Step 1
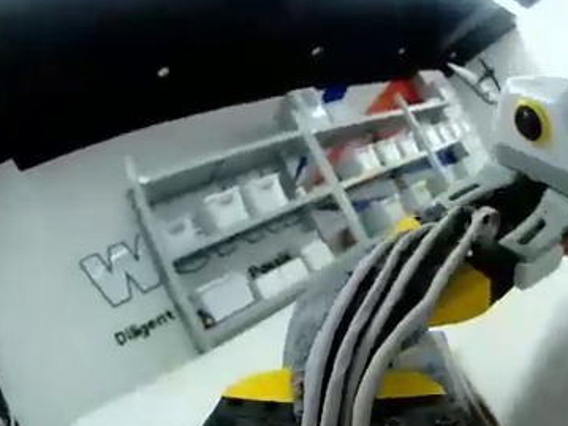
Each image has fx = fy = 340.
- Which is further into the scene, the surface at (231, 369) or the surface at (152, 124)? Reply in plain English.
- The surface at (152, 124) is more distant.
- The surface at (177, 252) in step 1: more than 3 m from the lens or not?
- No
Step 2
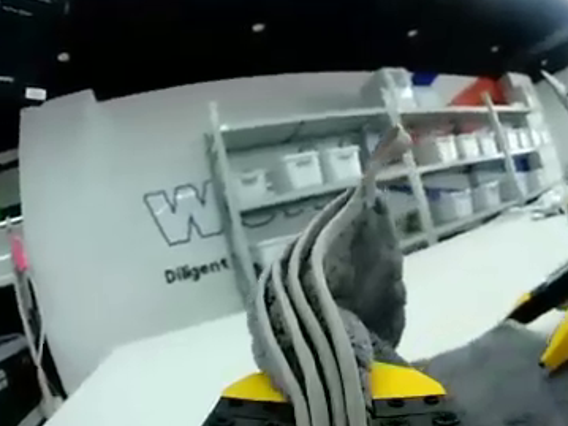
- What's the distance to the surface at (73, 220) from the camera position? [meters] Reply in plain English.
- About 2.36 m from the camera.
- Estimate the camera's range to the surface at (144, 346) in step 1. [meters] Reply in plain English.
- It's about 2.38 m away.
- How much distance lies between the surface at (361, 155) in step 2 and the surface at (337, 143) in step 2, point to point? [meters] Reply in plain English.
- I'd say 0.28 m.
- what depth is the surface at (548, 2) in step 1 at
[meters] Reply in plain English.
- Somewhere near 3.32 m.
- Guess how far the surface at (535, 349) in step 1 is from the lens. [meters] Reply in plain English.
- About 0.19 m from the camera.
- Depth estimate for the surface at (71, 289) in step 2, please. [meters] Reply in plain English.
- The surface at (71, 289) in step 2 sits about 2.26 m away.
